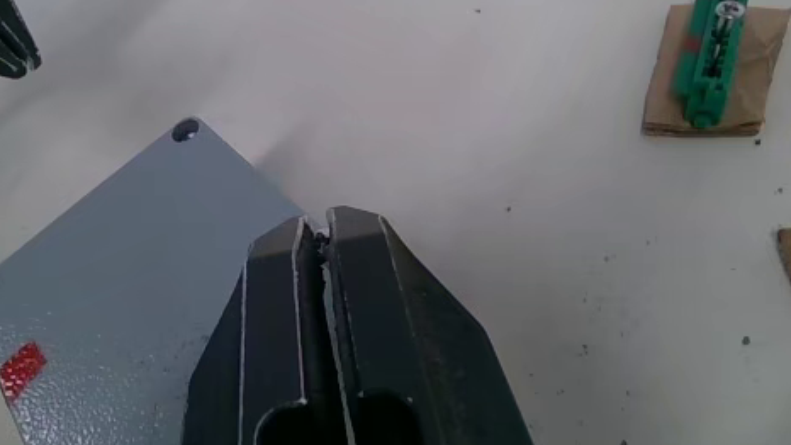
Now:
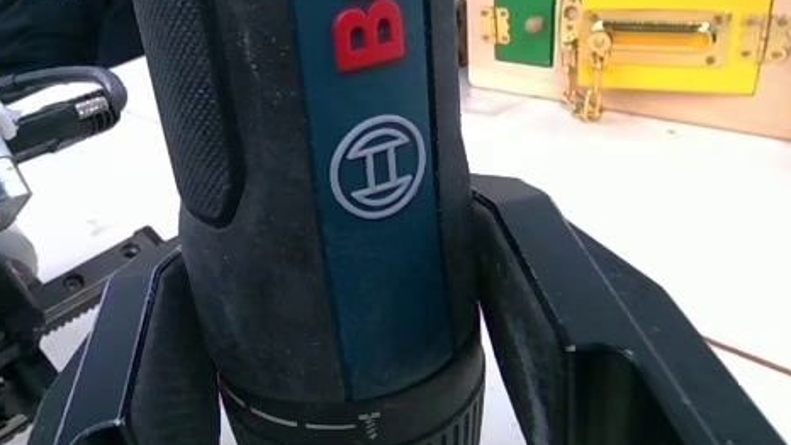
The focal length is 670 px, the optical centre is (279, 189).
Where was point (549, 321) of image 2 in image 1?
on the gripper
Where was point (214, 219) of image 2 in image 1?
out of view
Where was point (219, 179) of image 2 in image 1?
moved
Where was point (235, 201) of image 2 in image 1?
moved
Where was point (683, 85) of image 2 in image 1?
out of view
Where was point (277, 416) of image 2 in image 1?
moved
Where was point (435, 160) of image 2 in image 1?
moved
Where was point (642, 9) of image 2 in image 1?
out of view
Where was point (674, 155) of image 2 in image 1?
out of view
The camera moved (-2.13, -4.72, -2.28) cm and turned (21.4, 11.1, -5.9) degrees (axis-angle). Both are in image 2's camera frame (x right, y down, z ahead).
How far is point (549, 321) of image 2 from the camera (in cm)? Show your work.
In image 1: it moves with the camera, so can't triangulate
Depth by eye ≈ 6.3 cm
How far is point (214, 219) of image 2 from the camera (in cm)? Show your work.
In image 1: out of view, so can't triangulate
Depth by eye ≈ 7.1 cm
